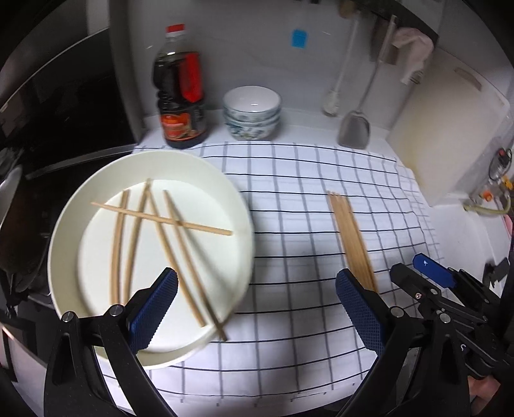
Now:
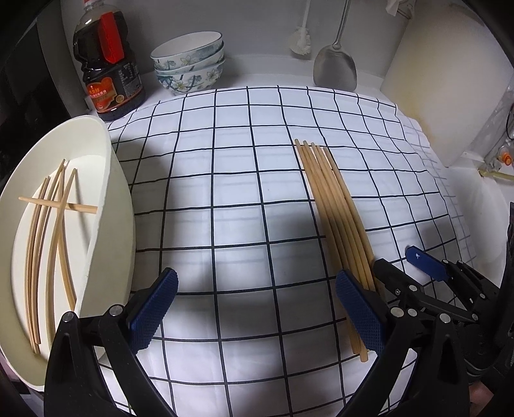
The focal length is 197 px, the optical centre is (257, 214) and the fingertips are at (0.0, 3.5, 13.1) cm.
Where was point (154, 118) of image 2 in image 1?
[226, 158]
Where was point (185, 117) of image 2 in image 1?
[252, 163]
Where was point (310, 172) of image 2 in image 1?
[337, 214]
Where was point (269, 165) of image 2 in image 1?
[313, 208]
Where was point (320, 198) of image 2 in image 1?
[342, 230]
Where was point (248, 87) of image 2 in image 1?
[295, 144]
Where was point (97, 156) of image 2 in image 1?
[187, 184]
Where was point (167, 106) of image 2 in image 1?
[235, 149]
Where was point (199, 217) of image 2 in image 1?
[272, 238]
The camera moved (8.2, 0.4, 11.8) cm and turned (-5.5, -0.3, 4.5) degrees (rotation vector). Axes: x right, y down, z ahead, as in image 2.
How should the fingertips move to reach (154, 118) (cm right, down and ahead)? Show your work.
Same point in image 1: (226, 158)
Lens distortion: too large to triangulate
Estimated depth: about 22.9 cm
Right of the camera: about -14.6 cm
Down from the camera: about -13.7 cm
Offset = (right, down, depth) - fingertips = (-14.6, -13.7, 22.9) - (0.0, 3.5, 13.1) = (-14.6, -17.2, 9.8) cm
If I closed now, would that point be between the fingertips? no
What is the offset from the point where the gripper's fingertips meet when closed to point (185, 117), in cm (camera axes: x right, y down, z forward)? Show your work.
Same point in image 1: (252, 163)
Lens distortion: too large to triangulate
Estimated depth: about 23.2 cm
Right of the camera: about -9.7 cm
Down from the camera: about -13.2 cm
Offset = (right, down, depth) - fingertips = (-9.7, -13.2, 23.2) - (0.0, 3.5, 13.1) = (-9.7, -16.7, 10.1) cm
If I closed now, would that point be between the fingertips? no
